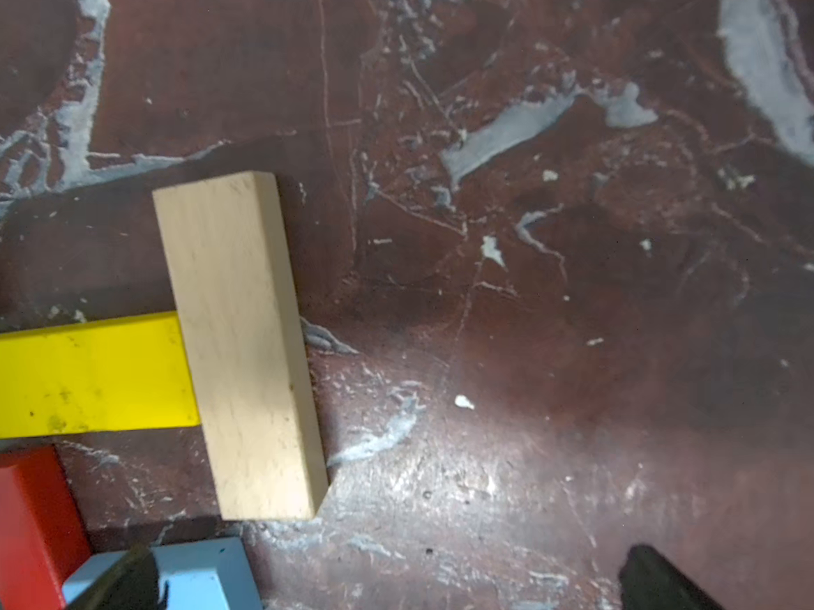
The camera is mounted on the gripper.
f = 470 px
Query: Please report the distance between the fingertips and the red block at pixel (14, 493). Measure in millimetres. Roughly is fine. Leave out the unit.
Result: 135
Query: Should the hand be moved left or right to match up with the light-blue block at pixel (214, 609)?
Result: left
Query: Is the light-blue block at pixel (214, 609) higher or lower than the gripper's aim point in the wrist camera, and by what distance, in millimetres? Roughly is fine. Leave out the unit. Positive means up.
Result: -57
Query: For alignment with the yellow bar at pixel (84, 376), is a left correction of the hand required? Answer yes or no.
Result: Yes
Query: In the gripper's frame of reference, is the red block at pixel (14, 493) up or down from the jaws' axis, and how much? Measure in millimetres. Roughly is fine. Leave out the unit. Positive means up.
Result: -33
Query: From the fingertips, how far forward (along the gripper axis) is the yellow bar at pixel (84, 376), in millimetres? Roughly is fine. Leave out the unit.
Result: 52
